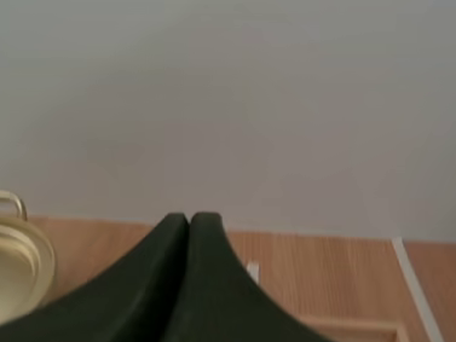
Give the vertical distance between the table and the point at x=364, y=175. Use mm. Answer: 80 millimeters
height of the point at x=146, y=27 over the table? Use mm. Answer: 234 millimeters
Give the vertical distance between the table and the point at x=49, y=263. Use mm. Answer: 77 millimeters
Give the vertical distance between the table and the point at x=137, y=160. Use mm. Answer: 81 millimeters
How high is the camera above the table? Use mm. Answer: 331 millimeters
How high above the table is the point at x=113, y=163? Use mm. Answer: 75 millimeters
